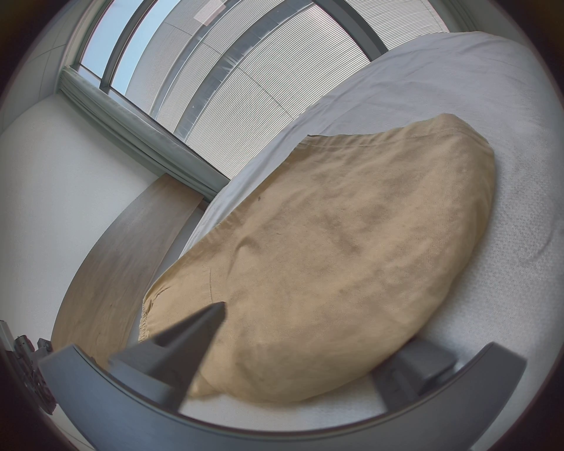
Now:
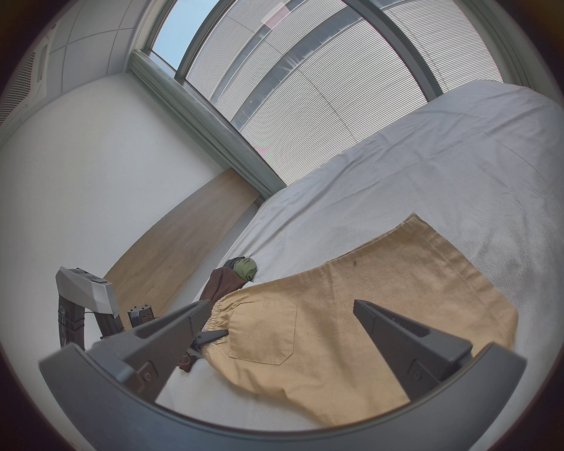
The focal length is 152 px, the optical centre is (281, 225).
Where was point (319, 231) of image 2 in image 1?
hidden
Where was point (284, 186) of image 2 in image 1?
[228, 182]
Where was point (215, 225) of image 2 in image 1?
[153, 243]
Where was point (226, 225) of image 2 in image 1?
[166, 240]
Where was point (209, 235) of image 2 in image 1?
[148, 257]
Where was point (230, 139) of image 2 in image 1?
[158, 140]
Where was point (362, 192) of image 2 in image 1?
hidden
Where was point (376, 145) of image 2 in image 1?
[321, 104]
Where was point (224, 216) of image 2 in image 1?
[163, 231]
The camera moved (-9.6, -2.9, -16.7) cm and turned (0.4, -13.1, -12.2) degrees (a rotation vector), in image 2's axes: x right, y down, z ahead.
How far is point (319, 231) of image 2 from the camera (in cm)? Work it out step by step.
In image 1: hidden, so can't triangulate
Depth ≈ 42.6 cm
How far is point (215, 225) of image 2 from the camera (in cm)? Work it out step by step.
In image 1: (153, 243)
Lens distortion: too large to triangulate
Depth ≈ 106.3 cm
